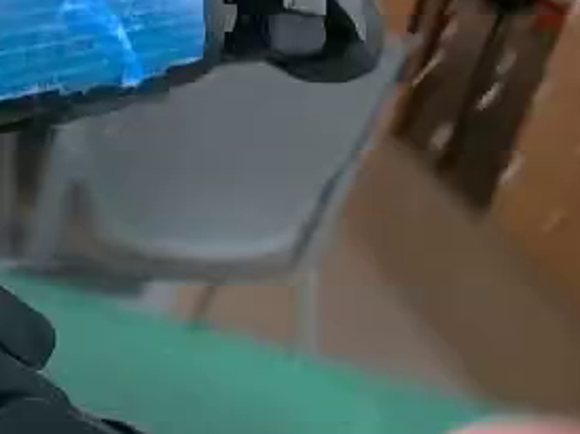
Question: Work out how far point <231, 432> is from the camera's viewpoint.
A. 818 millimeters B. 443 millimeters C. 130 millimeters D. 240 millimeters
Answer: B.

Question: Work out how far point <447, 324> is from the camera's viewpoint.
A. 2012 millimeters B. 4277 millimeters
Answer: A.

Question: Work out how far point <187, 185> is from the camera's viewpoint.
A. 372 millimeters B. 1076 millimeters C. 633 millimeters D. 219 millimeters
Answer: B.

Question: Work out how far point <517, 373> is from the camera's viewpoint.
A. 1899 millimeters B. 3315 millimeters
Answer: A.

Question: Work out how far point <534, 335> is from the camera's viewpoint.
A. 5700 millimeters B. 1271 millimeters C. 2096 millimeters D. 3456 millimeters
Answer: C.

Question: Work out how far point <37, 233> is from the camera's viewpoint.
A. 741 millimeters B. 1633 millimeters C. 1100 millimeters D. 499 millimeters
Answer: C.

